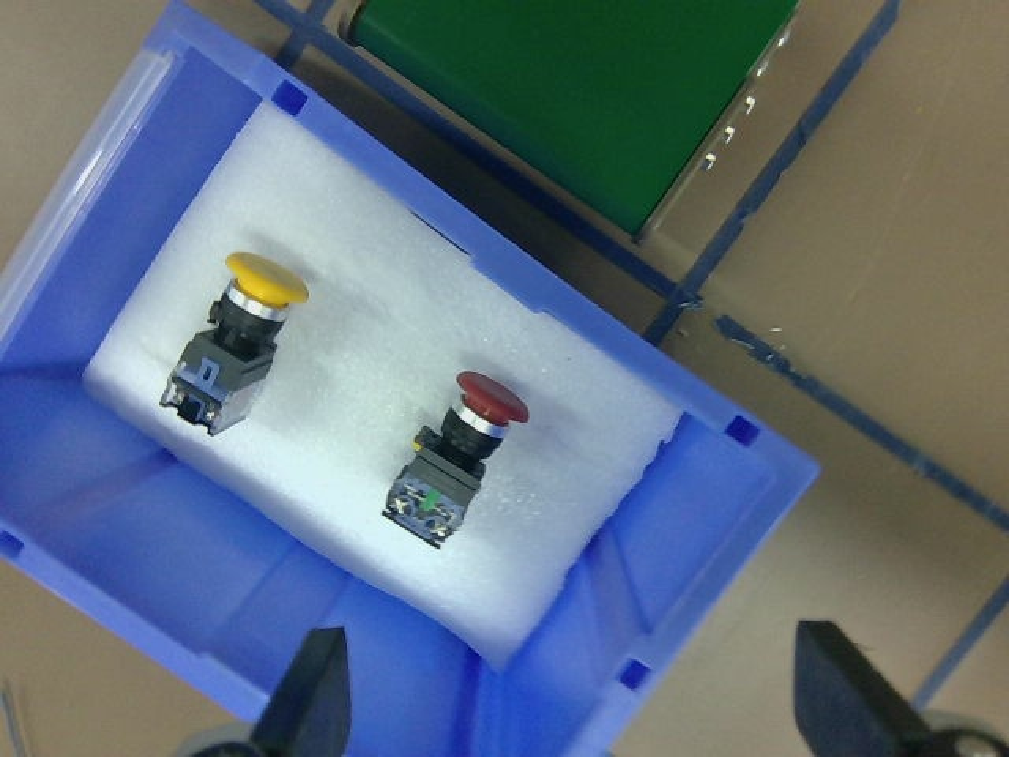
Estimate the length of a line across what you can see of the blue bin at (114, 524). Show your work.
Actual span ~ 30.3 cm
Edge pixels: (31, 231), (652, 688)
Span in the image = sqrt((652 - 31)**2 + (688 - 231)**2) = 771 px
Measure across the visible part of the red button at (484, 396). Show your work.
Actual span ~ 3.8 cm
Edge pixels: (457, 380), (526, 421)
Span in the image = sqrt((526 - 457)**2 + (421 - 380)**2) = 80 px
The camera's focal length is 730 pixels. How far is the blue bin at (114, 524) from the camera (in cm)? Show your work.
Distance = focal length * actual span / span in the image = 730 * 30.3 / 771 = 28.7 cm
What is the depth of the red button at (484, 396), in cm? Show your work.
Distance = focal length * actual span / span in the image = 730 * 3.8 / 80 = 34.7 cm
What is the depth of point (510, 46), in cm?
30.0
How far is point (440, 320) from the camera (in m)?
0.353
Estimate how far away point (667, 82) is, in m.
0.299
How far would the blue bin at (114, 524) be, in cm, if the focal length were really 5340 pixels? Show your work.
Distance = focal length * actual span / span in the image = 5340 * 30.3 / 771 = 209.9 cm
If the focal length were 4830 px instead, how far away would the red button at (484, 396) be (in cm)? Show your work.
Distance = focal length * actual span / span in the image = 4830 * 3.8 / 80 = 229.4 cm
